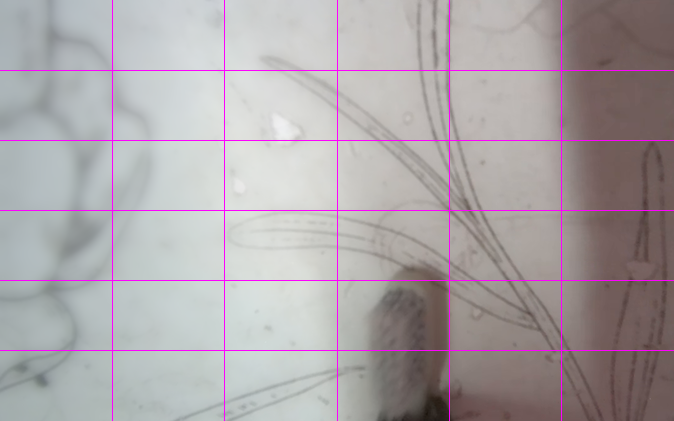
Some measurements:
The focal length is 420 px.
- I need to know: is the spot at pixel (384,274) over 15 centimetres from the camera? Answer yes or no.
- no
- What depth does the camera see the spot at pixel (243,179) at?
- 8.5 centimetres
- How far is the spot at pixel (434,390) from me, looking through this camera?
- 9.4 centimetres
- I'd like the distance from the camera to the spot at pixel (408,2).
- 6.9 centimetres
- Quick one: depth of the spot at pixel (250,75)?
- 7.8 centimetres
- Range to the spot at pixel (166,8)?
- 7.8 centimetres
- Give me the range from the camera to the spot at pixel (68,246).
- 9.8 centimetres
